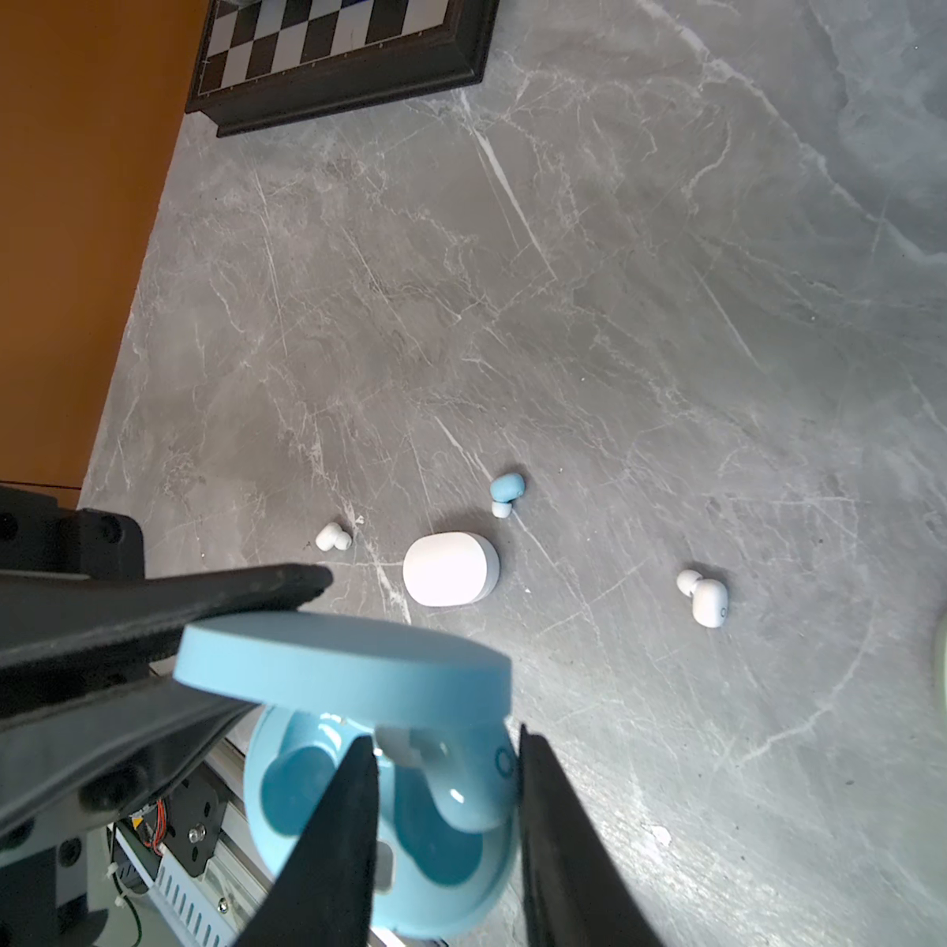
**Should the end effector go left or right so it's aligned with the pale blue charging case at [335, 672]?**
left

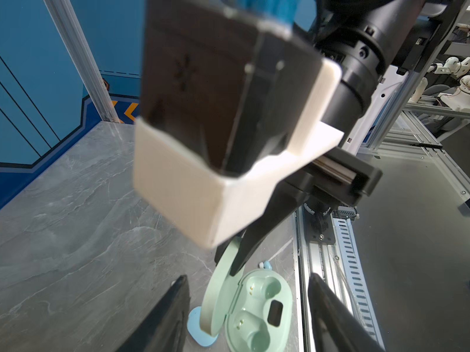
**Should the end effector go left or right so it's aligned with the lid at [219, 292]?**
left

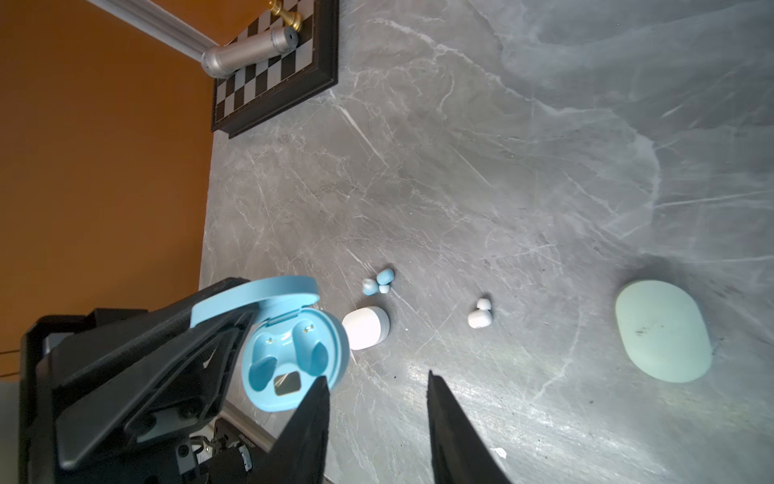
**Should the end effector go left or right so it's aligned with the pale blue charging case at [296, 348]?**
left

